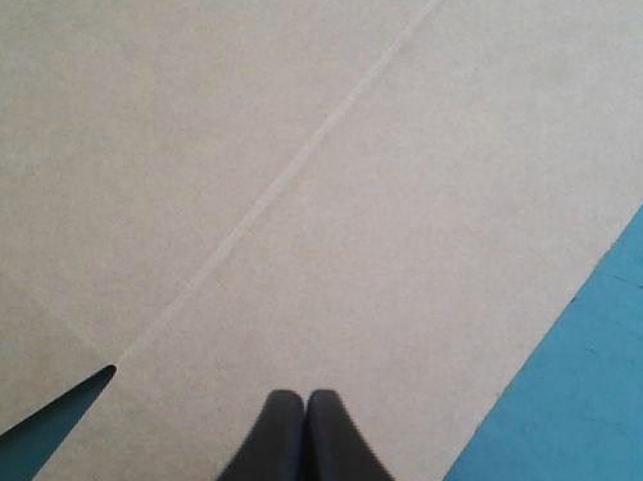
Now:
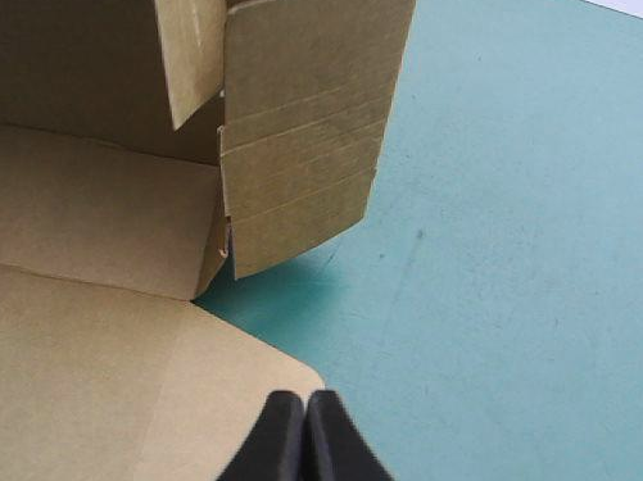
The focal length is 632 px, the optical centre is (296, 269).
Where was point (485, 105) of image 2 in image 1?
out of view
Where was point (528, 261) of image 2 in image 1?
out of view
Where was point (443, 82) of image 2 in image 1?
out of view
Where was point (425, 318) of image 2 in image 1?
out of view
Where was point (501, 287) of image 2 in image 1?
out of view
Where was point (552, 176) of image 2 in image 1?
out of view
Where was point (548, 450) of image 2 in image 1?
out of view
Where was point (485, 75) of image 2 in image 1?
out of view
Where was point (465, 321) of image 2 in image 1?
out of view
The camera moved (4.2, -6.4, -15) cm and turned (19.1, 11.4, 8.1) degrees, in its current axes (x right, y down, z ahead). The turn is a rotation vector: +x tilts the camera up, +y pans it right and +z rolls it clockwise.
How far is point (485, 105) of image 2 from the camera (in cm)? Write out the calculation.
Same point in image 1: out of view, so can't triangulate
Depth ~ 55.2 cm
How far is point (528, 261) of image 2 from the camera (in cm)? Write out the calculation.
Same point in image 1: out of view, so can't triangulate
Depth ~ 47.1 cm
